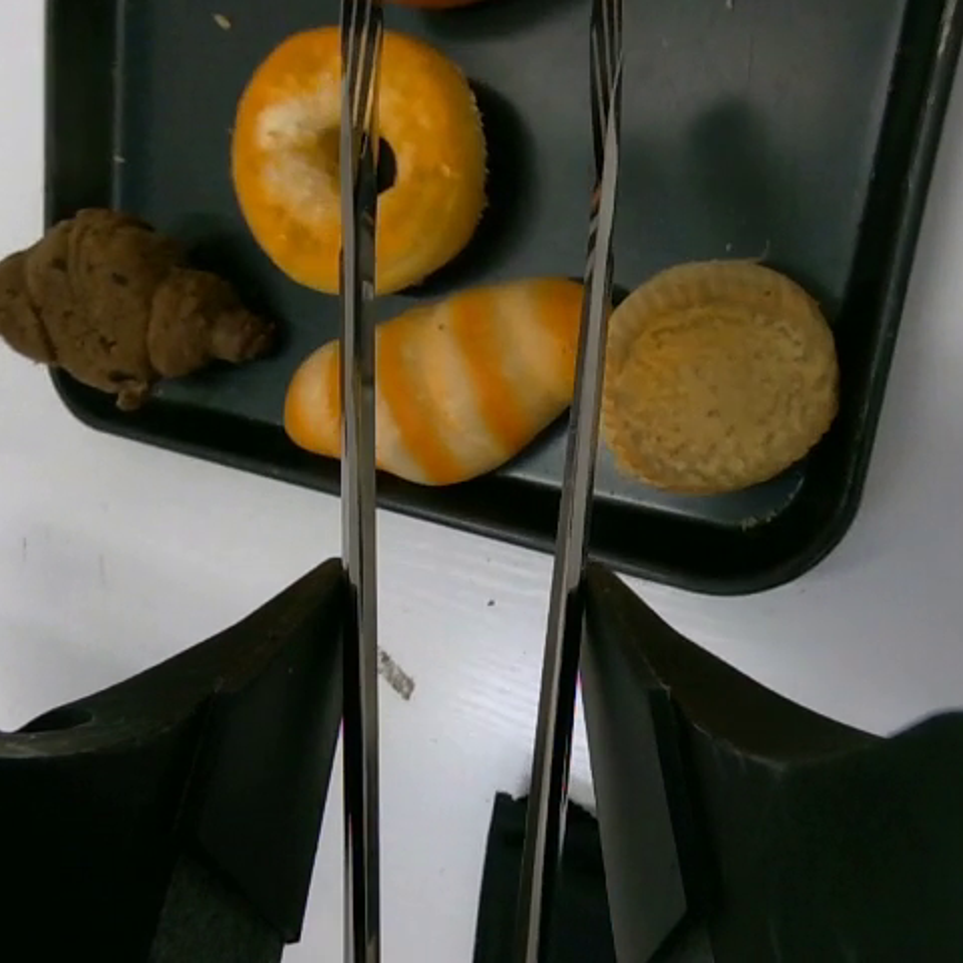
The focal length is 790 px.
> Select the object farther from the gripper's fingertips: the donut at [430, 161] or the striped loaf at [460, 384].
the donut
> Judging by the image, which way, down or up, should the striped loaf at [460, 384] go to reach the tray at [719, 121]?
up
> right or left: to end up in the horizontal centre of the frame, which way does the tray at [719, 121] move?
left
